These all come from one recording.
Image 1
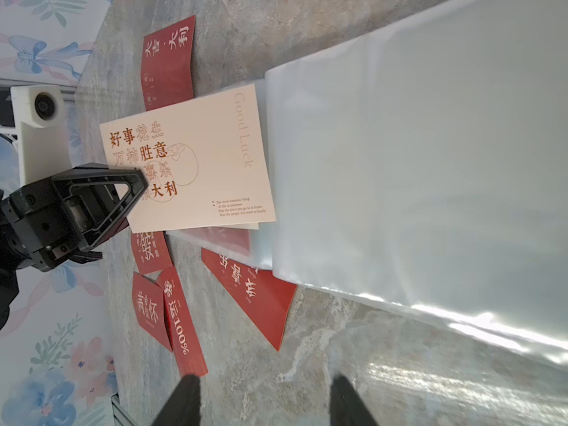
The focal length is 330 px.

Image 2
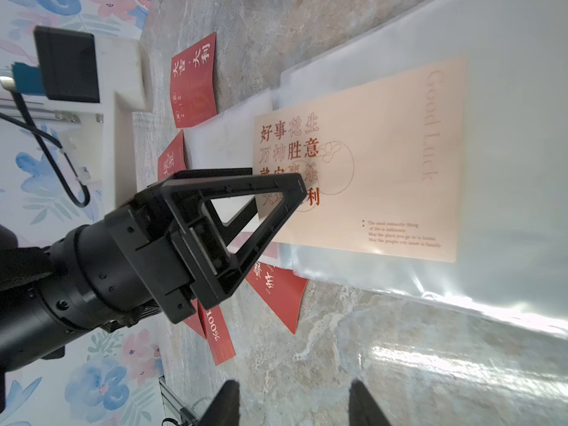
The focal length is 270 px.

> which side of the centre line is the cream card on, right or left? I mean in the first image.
left
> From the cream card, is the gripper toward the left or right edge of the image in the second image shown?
left
